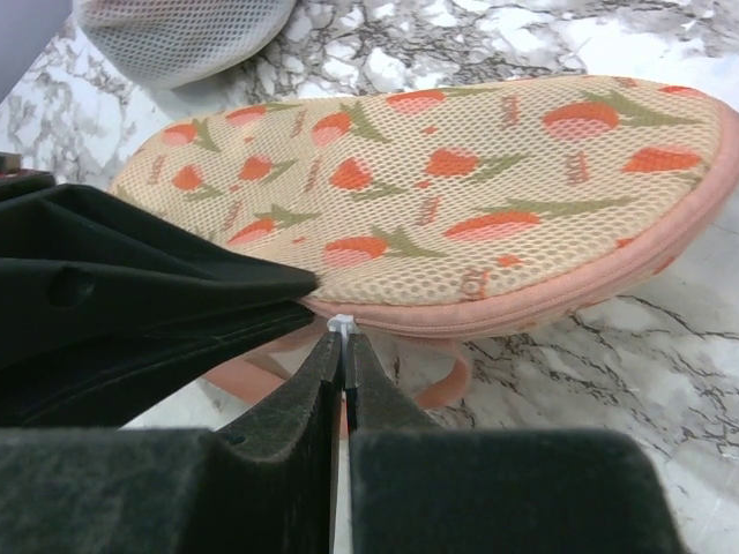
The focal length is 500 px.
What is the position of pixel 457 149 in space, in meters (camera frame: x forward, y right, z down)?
(0.200, 0.035, -0.051)

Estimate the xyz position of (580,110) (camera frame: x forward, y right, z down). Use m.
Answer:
(0.188, 0.079, -0.063)

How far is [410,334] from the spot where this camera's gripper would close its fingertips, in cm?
2.0

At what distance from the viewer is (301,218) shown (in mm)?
199

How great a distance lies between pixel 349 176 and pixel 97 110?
0.346 m

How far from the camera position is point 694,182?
15.1 centimetres

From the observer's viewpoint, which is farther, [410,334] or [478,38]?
[478,38]

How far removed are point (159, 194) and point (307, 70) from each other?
0.530 ft

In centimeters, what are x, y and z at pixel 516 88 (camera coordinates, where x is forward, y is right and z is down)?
(20.7, 6.1, -7.8)

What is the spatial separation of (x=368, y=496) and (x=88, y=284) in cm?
9.2

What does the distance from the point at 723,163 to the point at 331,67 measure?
0.252m

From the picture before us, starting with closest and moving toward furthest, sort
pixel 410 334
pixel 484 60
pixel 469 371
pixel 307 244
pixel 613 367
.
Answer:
pixel 410 334 → pixel 307 244 → pixel 613 367 → pixel 469 371 → pixel 484 60

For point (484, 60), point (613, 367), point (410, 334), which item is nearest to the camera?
point (410, 334)

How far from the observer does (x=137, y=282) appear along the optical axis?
11.1cm

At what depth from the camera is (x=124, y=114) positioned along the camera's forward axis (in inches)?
16.62

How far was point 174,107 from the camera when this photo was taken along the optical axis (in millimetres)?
396

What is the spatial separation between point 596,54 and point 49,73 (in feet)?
1.666

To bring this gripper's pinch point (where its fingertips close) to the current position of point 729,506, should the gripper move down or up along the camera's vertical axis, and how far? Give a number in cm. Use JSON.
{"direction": "down", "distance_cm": 6.7}

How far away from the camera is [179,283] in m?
0.121

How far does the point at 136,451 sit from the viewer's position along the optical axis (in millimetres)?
33

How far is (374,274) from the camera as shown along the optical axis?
0.159m

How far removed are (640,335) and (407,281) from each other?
0.125m

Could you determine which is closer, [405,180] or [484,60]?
[405,180]

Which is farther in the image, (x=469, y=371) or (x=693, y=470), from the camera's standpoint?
(x=469, y=371)

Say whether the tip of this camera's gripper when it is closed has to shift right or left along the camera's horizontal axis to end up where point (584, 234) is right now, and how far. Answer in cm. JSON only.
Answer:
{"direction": "right", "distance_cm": 7.1}

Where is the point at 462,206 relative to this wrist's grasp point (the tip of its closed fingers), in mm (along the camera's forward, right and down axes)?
(29, 40, -44)

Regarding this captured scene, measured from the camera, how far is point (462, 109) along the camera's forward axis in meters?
0.212
